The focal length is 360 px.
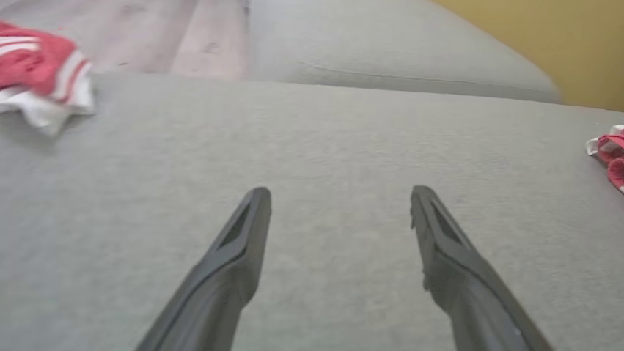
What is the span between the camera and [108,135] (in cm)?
24.7

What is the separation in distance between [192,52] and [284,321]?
1.402 m

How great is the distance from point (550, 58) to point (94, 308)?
0.879 metres

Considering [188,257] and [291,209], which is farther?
[291,209]

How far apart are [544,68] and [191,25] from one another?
1443mm

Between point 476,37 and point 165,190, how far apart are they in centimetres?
76.2

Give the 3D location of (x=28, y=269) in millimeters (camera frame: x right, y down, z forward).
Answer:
(-123, 41, 162)

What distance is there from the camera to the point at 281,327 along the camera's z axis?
0.504ft

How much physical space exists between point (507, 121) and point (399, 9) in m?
0.546

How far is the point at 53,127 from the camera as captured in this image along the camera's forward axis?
23.3cm

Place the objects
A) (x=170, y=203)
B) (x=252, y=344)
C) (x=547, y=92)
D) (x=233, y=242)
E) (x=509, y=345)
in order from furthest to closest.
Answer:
(x=547, y=92), (x=170, y=203), (x=252, y=344), (x=233, y=242), (x=509, y=345)

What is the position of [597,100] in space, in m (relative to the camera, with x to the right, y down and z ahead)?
(0.542, -0.144, 0.629)

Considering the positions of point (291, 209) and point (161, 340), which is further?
point (291, 209)

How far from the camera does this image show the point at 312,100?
1.110ft

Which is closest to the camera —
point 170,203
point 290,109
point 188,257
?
point 188,257

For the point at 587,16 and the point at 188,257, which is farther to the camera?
the point at 587,16

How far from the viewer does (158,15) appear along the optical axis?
166.3cm

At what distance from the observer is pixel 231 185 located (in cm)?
21.7

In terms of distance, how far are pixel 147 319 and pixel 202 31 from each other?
5.332 ft

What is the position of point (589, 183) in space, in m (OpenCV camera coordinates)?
(0.224, 0.007, 0.270)

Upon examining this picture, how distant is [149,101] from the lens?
294 mm

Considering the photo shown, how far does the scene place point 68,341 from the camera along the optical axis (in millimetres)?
141

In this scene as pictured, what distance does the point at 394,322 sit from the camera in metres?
0.161
